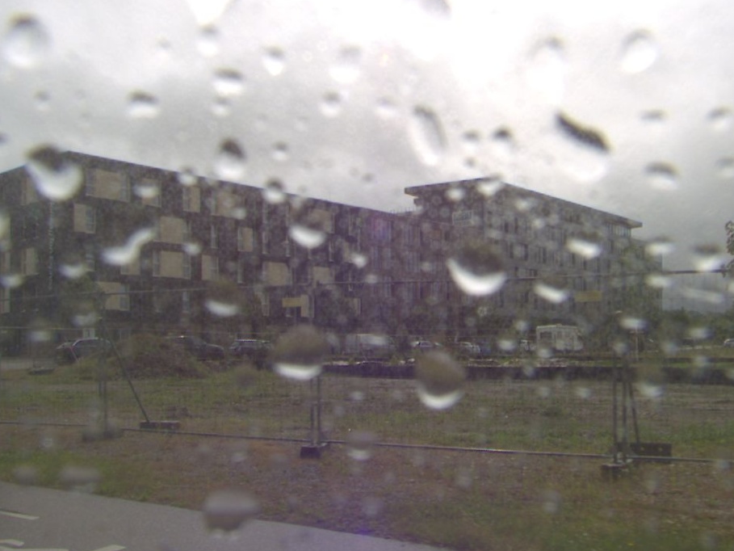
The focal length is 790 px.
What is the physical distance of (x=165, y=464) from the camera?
849 cm

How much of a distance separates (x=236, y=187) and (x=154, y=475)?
236 feet

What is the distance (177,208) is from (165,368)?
143ft

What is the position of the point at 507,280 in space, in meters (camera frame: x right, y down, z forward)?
(1.50, 0.06, 8.50)

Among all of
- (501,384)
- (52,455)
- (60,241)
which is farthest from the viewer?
(60,241)

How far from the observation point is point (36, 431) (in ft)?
39.2

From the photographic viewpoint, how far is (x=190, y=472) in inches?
317

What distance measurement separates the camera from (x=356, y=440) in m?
11.0

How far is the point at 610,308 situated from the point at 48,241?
6581cm

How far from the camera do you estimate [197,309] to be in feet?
241

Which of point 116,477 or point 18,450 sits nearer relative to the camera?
point 116,477

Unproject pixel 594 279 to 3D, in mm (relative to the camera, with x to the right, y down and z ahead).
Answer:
(2327, 40, 8129)

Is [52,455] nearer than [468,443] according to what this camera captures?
Yes

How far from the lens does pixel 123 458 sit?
8.85 meters

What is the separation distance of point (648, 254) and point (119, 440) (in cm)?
3346

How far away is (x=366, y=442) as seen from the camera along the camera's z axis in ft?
34.7

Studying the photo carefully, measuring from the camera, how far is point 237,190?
7828cm

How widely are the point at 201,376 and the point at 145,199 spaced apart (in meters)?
42.3

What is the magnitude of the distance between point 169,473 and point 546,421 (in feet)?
29.2

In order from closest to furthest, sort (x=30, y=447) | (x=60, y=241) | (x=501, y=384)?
(x=30, y=447), (x=501, y=384), (x=60, y=241)

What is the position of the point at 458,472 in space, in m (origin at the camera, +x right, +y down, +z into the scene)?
(0.97, 2.01, 8.32)

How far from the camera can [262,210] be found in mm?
80127

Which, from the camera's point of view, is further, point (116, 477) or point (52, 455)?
point (52, 455)
